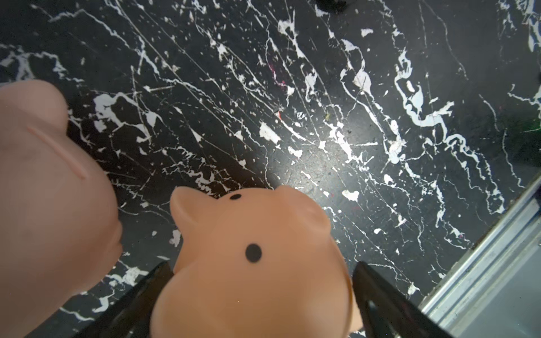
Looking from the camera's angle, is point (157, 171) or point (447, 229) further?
point (447, 229)

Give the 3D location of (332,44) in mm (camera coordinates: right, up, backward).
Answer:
(54, 91, -151)

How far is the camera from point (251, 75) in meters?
0.143

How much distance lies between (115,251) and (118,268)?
0.221 ft

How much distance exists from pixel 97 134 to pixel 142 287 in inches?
4.34

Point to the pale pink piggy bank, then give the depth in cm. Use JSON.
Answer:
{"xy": [44, 190], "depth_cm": 7.9}

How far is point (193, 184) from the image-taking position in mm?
152

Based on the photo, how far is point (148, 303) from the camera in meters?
0.074

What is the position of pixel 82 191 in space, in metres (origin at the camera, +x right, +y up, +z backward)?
(-0.087, -0.012, -0.091)

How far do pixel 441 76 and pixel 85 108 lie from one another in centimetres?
29.4

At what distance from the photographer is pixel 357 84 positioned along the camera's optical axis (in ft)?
0.532

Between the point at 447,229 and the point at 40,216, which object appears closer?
the point at 40,216

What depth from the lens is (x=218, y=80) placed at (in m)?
0.140

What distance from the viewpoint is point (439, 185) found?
206 mm

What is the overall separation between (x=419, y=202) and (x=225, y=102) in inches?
8.77

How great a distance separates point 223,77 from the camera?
0.140 m

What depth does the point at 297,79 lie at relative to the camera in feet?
0.495

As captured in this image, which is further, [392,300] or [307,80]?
[307,80]
